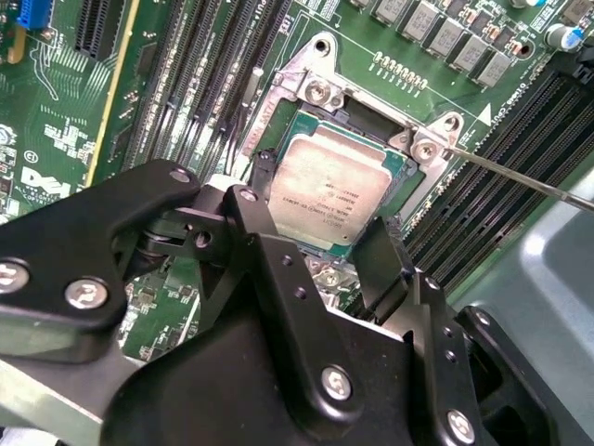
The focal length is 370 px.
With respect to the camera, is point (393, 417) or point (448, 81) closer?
point (393, 417)

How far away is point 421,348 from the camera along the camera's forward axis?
9.0cm

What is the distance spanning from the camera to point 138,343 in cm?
20.1

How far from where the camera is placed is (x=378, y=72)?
128 mm

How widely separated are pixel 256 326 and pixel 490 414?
72mm

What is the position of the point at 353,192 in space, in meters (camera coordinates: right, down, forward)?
(0.023, -0.011, 0.145)

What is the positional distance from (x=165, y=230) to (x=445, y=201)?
0.364 feet

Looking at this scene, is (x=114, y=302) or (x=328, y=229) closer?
(x=114, y=302)

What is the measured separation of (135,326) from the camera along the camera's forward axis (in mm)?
194

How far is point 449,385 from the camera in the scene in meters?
0.080

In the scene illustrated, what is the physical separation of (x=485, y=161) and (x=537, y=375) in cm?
6.5

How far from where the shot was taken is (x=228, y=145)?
0.140 metres

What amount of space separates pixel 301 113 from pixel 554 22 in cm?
8.9

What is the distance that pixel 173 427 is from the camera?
0.052 meters

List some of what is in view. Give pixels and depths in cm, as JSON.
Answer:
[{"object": "thin metal locking lever", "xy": [520, 177], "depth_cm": 10.5}, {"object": "cpu", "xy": [329, 190], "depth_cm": 14.5}]

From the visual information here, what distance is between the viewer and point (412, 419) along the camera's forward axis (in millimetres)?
74

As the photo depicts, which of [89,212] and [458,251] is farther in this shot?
[458,251]

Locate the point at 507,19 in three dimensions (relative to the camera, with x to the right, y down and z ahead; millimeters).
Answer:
(69, -66, 119)
